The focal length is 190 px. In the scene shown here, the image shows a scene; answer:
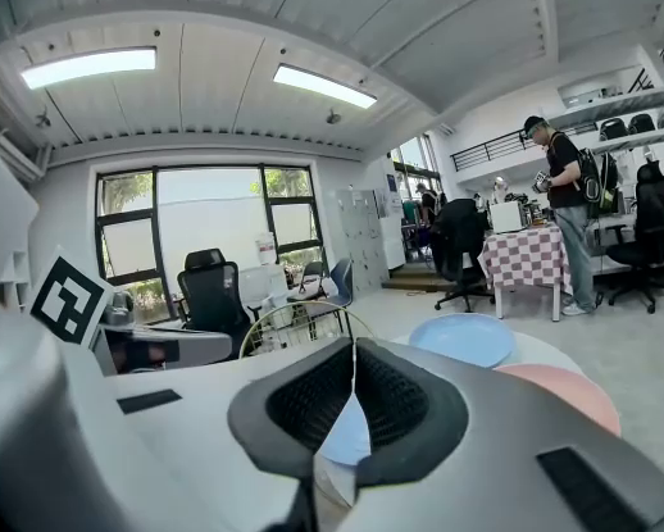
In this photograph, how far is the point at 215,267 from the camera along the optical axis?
156.8 cm

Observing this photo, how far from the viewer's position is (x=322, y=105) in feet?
6.868

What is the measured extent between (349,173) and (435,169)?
10.060 feet

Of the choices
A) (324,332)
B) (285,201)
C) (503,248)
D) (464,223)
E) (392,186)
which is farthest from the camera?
(392,186)

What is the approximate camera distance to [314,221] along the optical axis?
354.9 centimetres

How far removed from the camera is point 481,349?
35.5 centimetres

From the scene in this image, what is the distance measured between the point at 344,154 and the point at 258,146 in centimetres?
167.3

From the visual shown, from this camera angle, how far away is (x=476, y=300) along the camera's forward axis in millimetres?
1830

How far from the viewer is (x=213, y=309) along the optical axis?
151.8 cm

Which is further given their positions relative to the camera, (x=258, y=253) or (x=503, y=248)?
(x=258, y=253)

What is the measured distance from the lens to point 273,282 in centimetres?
247.6

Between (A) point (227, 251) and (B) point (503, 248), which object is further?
(A) point (227, 251)

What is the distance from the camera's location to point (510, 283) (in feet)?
3.932

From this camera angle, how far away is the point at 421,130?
2540 mm

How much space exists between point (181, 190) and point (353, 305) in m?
3.044

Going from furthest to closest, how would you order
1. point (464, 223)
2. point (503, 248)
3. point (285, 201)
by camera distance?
point (285, 201)
point (464, 223)
point (503, 248)

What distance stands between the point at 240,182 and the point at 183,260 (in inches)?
56.74

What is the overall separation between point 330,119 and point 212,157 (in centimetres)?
175.7

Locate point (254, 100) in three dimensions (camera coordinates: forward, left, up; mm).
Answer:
(1776, 976, 1902)

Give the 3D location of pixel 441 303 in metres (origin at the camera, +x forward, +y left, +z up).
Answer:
(2.058, -1.263, -0.459)

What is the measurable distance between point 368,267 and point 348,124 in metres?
2.389

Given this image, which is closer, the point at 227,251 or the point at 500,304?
the point at 500,304

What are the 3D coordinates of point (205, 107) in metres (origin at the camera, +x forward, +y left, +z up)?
(1.652, 1.533, 1.774)
